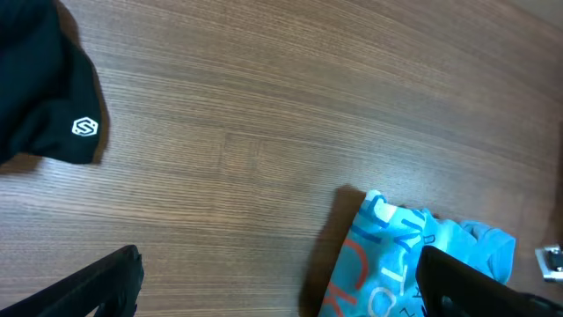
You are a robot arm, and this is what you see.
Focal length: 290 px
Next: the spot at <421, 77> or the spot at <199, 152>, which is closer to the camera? the spot at <199, 152>
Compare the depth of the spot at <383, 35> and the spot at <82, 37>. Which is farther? the spot at <383, 35>
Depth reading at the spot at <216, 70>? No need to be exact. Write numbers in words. thirty centimetres
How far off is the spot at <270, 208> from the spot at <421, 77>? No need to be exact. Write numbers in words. twenty-seven centimetres
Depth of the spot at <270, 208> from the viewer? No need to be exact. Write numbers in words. thirty-one centimetres
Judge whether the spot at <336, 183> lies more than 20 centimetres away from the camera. yes
